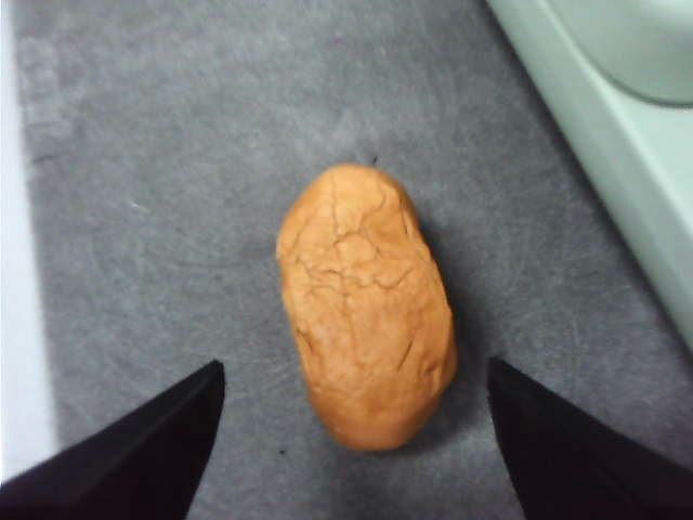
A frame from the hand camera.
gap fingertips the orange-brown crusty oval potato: 2.3 centimeters
